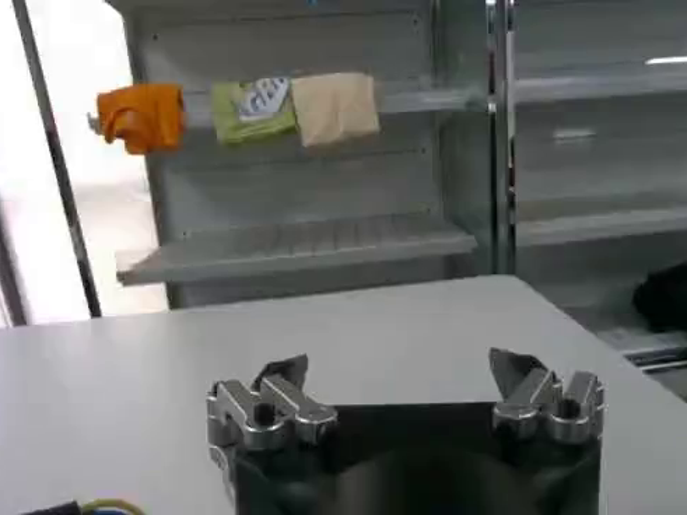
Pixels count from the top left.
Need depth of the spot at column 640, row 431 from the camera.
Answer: I'd estimate 29.1 centimeters.
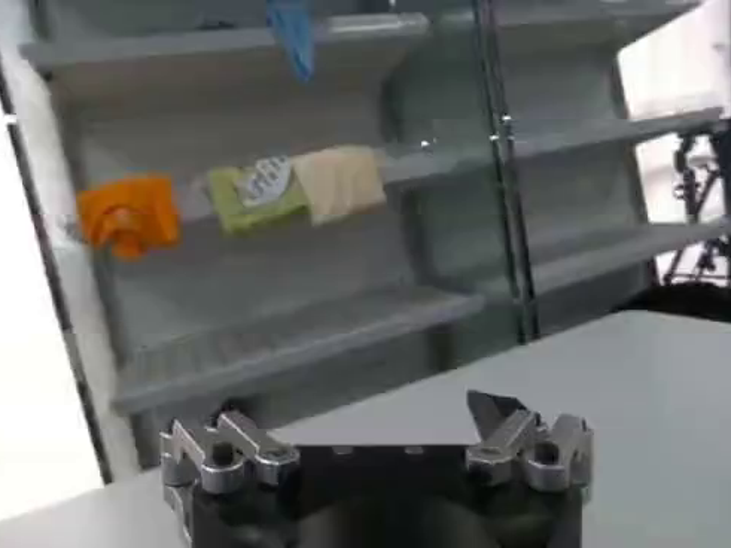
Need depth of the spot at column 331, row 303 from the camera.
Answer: I'd estimate 145.8 centimeters.
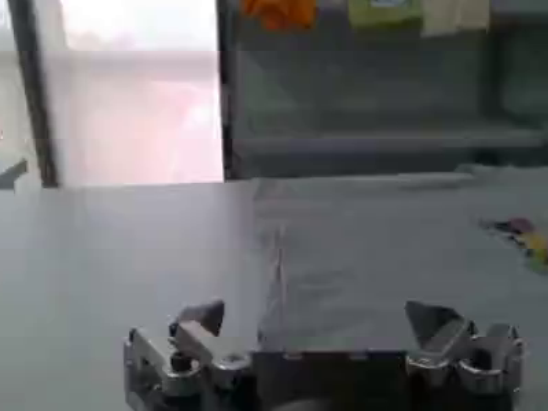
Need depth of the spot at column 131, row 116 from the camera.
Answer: I'd estimate 172.1 centimeters.
